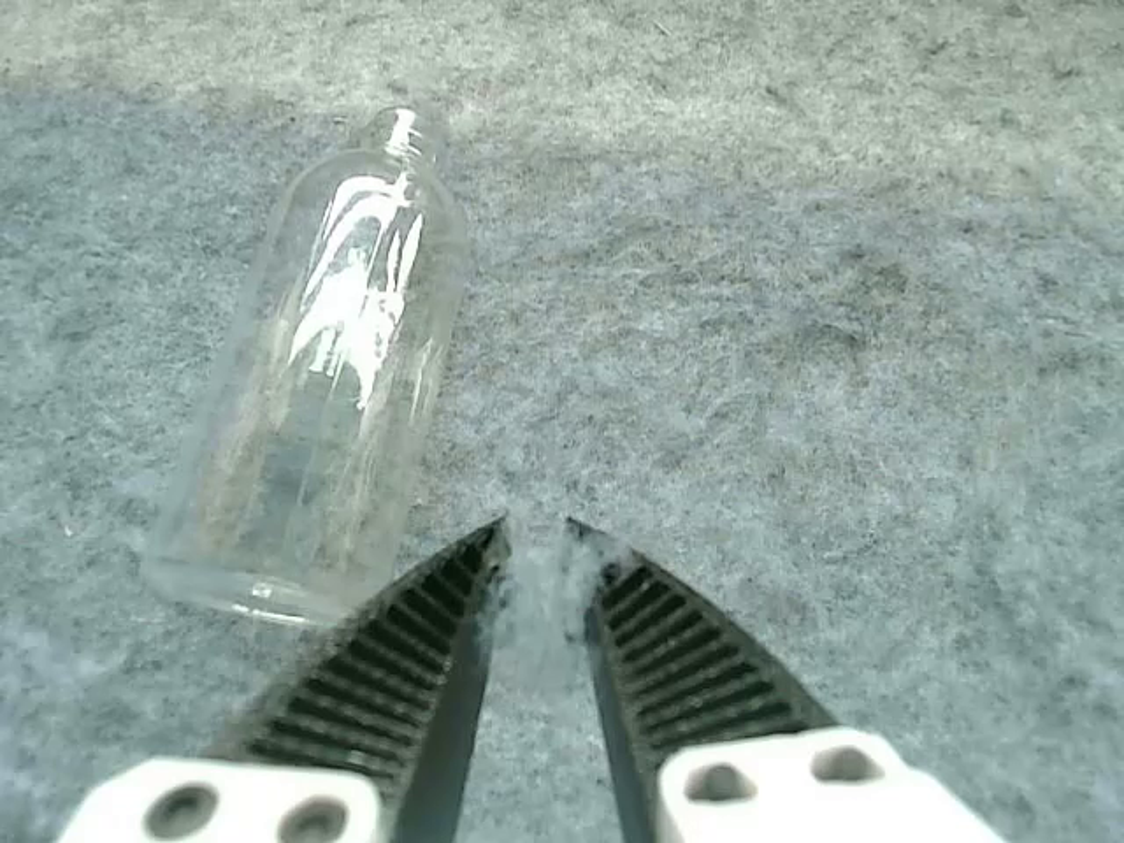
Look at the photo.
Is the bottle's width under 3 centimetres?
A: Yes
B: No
B
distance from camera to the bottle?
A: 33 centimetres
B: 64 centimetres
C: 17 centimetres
C
